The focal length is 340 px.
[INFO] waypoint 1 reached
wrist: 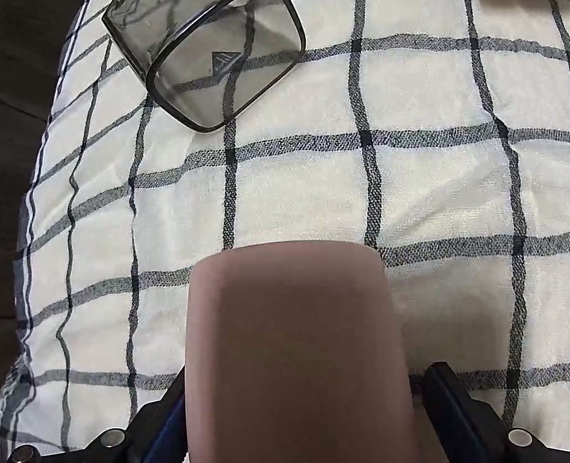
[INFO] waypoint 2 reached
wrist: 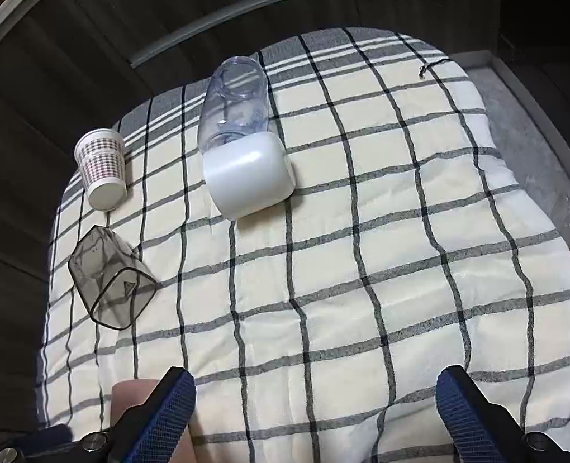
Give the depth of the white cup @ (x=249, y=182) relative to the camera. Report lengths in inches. 11.1 inches.
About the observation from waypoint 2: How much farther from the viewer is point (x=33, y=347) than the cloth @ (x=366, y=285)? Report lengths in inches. 16.1 inches.
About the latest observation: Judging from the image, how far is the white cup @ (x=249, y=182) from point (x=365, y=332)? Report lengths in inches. 5.9 inches.
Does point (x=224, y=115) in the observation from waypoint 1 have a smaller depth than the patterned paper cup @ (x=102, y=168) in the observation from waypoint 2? Yep.
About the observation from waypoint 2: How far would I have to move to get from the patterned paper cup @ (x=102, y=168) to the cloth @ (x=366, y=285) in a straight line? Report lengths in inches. 13.2 inches.
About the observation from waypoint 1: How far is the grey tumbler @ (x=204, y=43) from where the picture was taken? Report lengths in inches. 6.9 inches.
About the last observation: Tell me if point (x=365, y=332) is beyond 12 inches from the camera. Nope.
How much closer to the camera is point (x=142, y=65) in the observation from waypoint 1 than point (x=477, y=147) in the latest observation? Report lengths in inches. 6.6 inches.
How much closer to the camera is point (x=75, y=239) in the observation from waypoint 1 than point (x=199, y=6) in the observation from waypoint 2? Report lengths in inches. 20.2 inches.
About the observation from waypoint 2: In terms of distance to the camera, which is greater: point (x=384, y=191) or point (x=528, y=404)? Point (x=384, y=191).
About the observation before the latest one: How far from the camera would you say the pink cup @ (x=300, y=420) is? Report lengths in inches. 2.7 inches.
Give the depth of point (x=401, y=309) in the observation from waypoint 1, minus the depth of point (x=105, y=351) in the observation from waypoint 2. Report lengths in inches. -7.7 inches.
